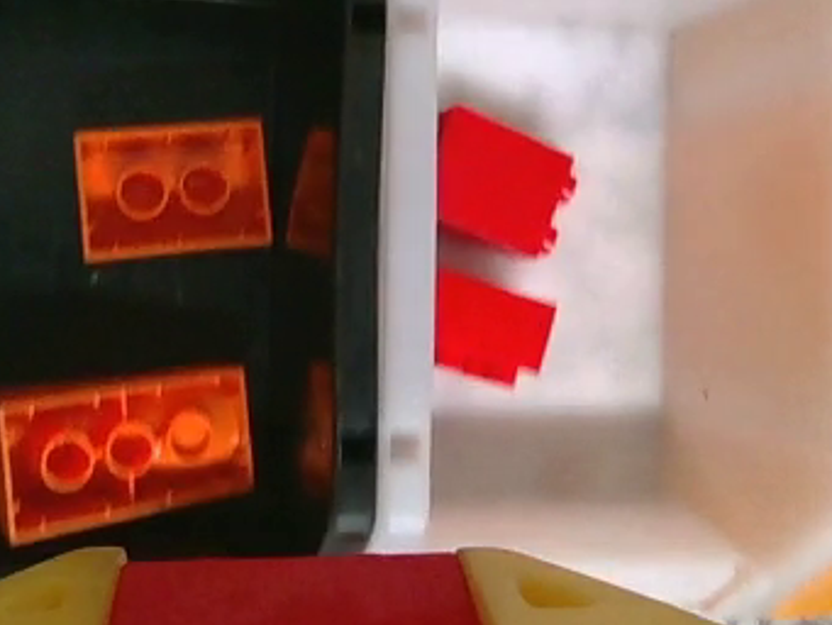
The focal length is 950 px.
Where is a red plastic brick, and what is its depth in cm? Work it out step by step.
Position in the image: (503, 181)
Opposite edges: (475, 238), (516, 131)
Span in pixels = sqrt((516 - 475)**2 + (238 - 131)**2) = 115 px
True span ~ 3.2 cm
Distance = focal length * true span / span in pixels = 950 * 3.2 / 115 = 26.4 cm
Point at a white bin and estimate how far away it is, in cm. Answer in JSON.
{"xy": [694, 40], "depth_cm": 27.1}
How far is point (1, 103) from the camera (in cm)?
25.8
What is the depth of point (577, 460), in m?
0.282
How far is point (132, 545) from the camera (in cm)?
24.2
